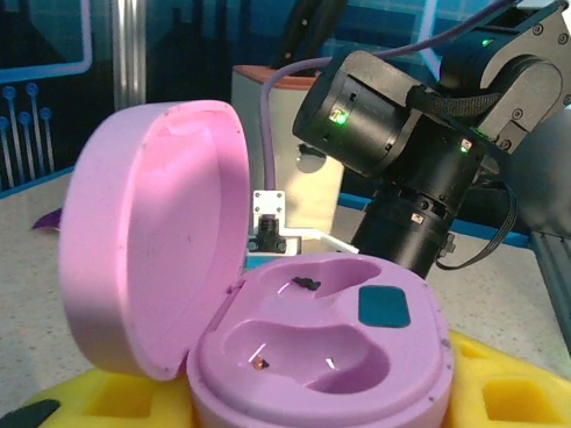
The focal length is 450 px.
> What is the depth value of point (419, 191) in millimetres? Tell me briefly.
I'd say 286 millimeters.
> What depth would a depth sensor at the camera report for point (383, 151) in millimetres? Tell me briefly.
I'd say 276 millimeters.
> Does the gap between the lens and the pink-purple charging case near (320, 370) exceed 34 millimeters?
Yes.
> What's the distance to point (154, 191) from the camera position in millimetres? Tell me briefly.
The camera is 70 millimeters from point (154, 191).
